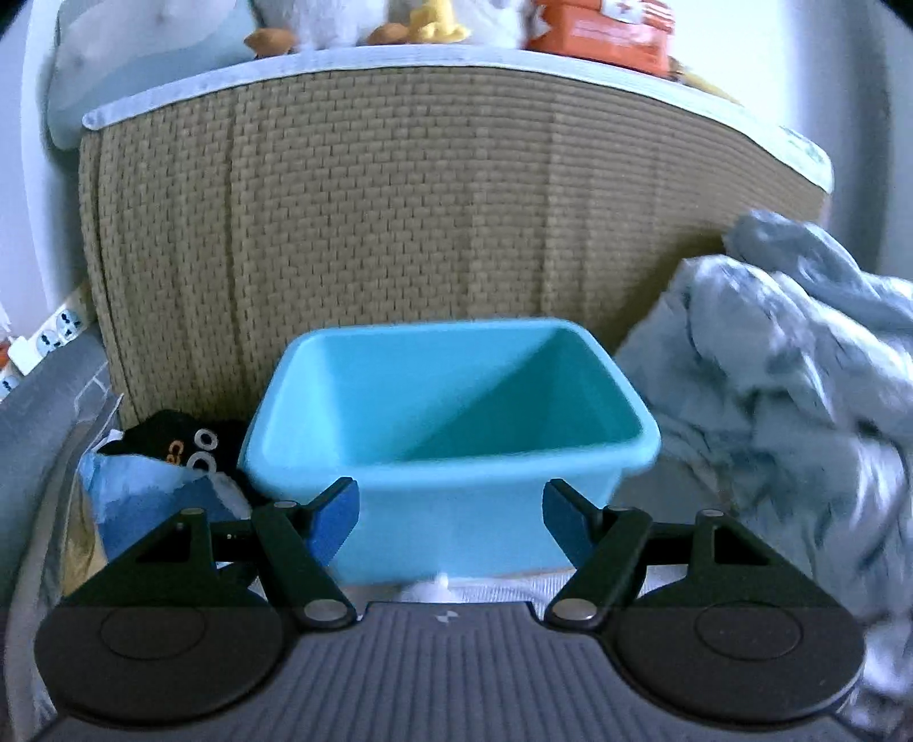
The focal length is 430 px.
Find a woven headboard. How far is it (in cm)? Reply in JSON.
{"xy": [249, 217], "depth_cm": 37.6}
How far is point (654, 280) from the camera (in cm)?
49.7
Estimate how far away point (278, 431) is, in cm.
25.8
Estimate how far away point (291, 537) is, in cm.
8.3
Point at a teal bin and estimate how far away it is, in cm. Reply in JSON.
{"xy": [451, 423], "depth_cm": 41.9}
